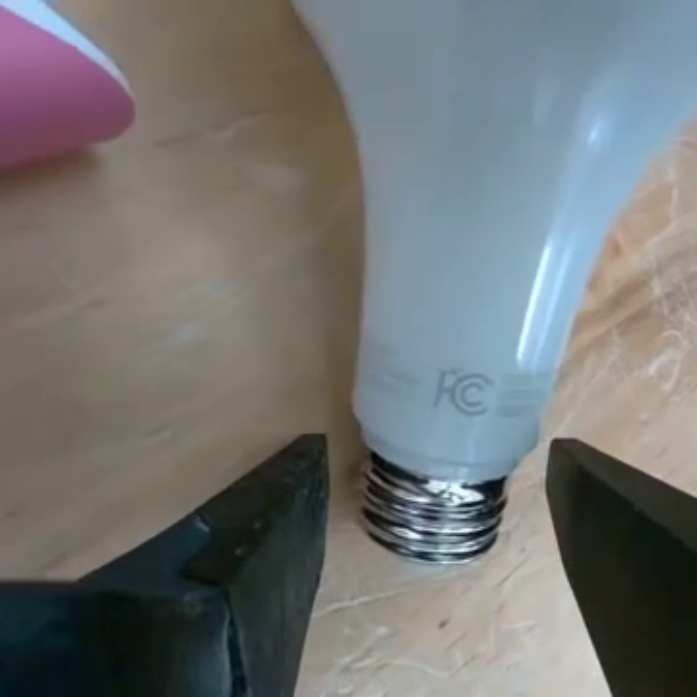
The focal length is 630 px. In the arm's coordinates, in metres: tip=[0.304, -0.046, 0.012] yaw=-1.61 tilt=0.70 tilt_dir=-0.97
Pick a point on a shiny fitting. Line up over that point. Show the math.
Shiny fitting: pixel (430, 515)
Where the gripper would land: (419, 463)
Error right in the picture ≈ -0.004 m
Error up in the picture ≈ -0.007 m
Picture right, in the arm's axes = (cos(yaw), sin(yaw)) = (cos(-1.61), sin(-1.61)) = (-0.039, -0.999)
Picture up, in the arm's axes = (-sin(yaw), cos(yaw)) = (0.999, -0.039)
Move = error right × picture right + error up × picture up = -0.004 × (-0.039, -0.999) + (-0.007) × (0.999, -0.039) = (-0.007, 0.004) m
Target = tip + move = (0.304, -0.046) + (-0.007, 0.004) = (0.297, -0.042) m
Distance to move = √((-0.007)² + 0.004²) = 0.008 m
Lined up to begin with (within 0.02 m)? 0.008 < 0.02, so yes
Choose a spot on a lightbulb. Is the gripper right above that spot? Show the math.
Lightbulb: pixel (517, 97)
Where the gripper would land: (419, 463)
Error right in the picture ≈ -0.006 m, ignoring height (the point only appears right of the landing spot because of the viewpoint)
Error up in the picture ≈ 0.053 m
Picture right, in the arm's axes = (cos(yaw), sin(yaw)) = (cos(-1.61), sin(-1.61)) = (-0.039, -0.999)
Picture up, in the arm's axes = (-sin(yaw), cos(yaw)) = (0.999, -0.039)
Move = error right × picture right + error up × picture up = -0.006 × (-0.039, -0.999) + 0.053 × (0.999, -0.039) = (0.053, 0.004) m
Target = tip + move = (0.304, -0.046) + (0.053, 0.004) = (0.357, -0.042) m
Distance to move = √(0.053² + 0.004²) = 0.053 m
Lined up (within 0.02 m)? 0.053 ≥ 0.02, so no
